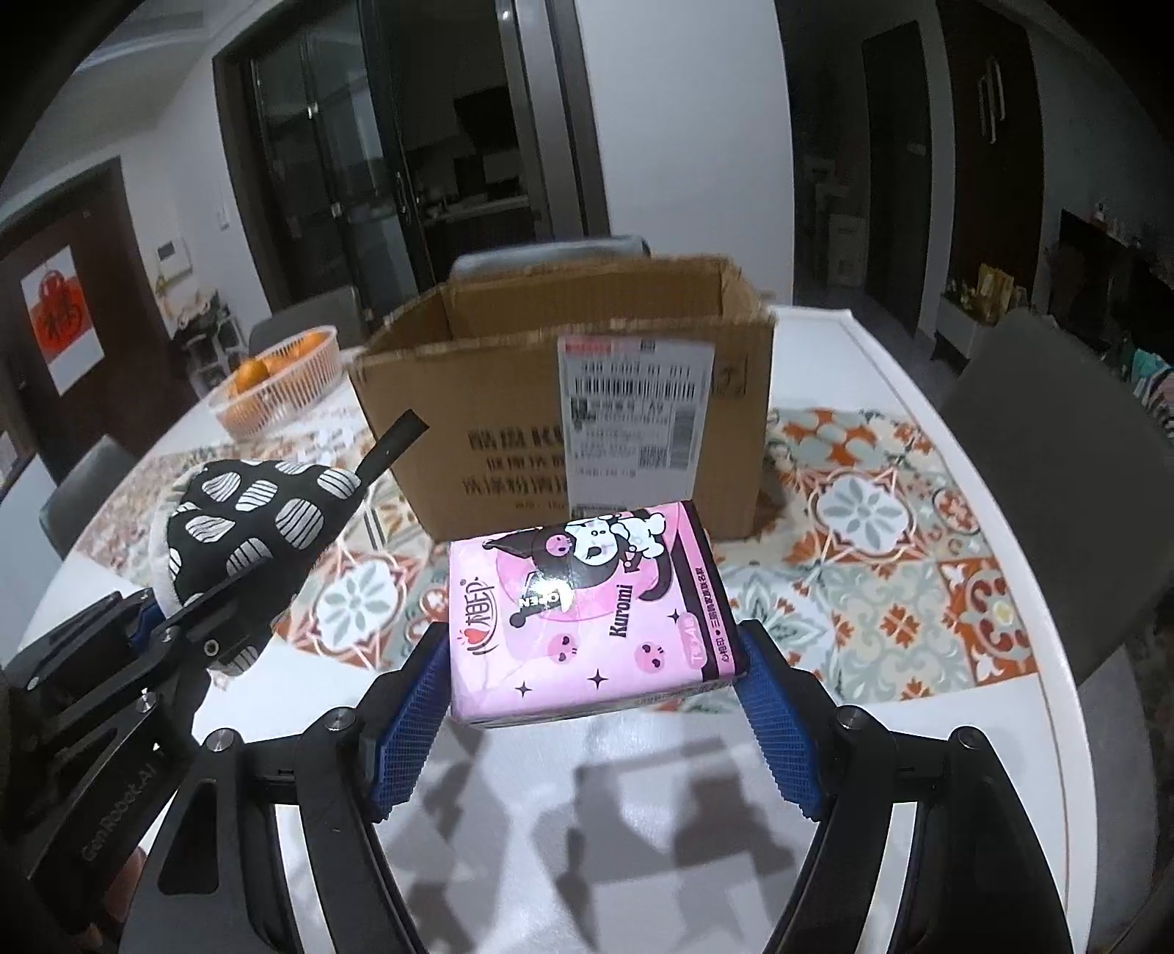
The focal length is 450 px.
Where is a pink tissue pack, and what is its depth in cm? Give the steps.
Pixel: (596, 614)
Edge pixels: (450, 640), (724, 592)
Size in pixels = √((724 - 450)² + (640 - 592)²) = 278 px
Real size ≈ 6.6 cm
Distance from the camera = focal length · real size / size in pixels = 450 · 6.6 / 278 = 10.7 cm
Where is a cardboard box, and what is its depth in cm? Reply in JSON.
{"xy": [467, 356], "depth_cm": 21.0}
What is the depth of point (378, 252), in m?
1.46
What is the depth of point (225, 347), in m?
1.53
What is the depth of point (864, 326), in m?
2.26
